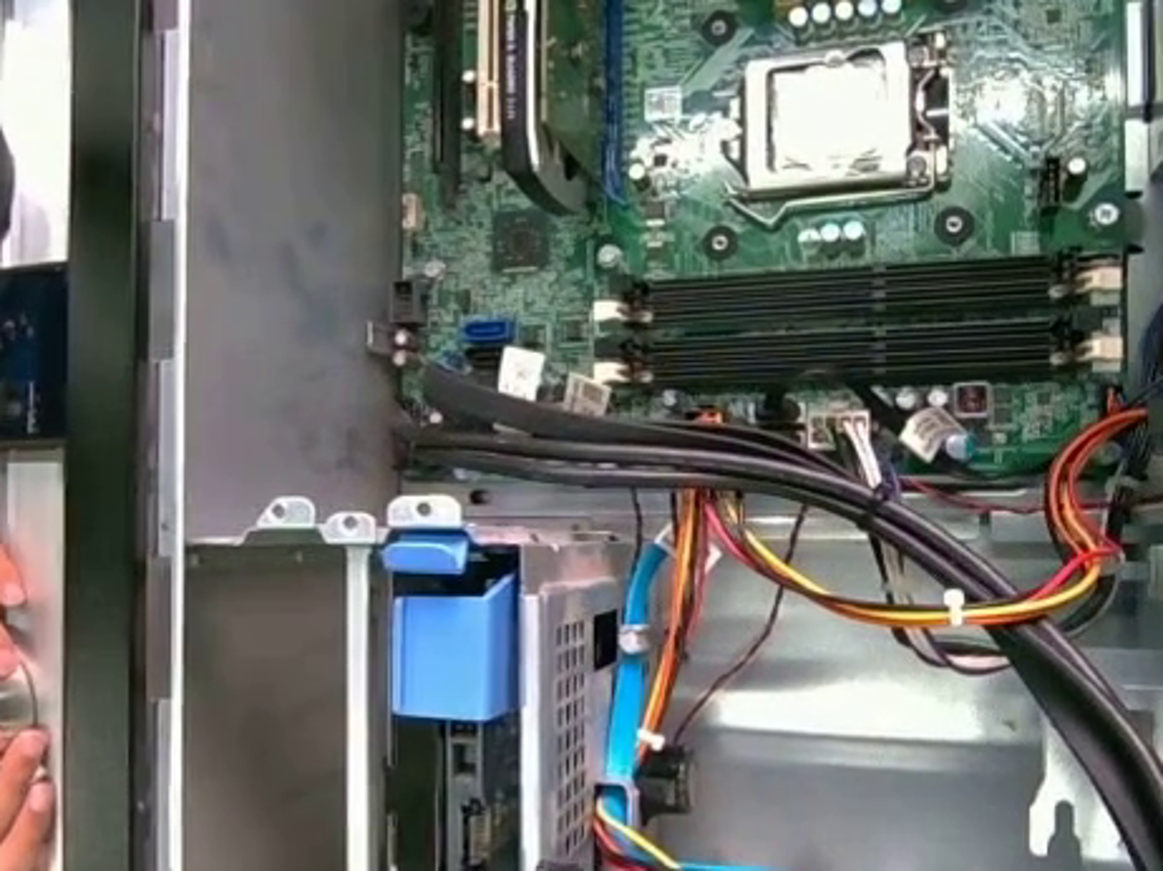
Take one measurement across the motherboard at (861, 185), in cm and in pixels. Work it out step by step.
True size ≈ 24.3 cm
Edge pixels: (406, 185), (1121, 185)
Size in pixels = 1121 − 406 = 715 px
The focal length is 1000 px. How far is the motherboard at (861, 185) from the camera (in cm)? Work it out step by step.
Distance from the camera = focal length × true size / size in pixels = 1000 × 24.3 / 715 = 34.0 cm
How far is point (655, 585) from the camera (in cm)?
31.2
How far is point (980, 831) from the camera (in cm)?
32.7
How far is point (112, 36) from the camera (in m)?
0.223
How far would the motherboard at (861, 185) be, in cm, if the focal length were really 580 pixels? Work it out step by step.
Distance from the camera = focal length × true size / size in pixels = 580 × 24.3 / 715 = 19.7 cm
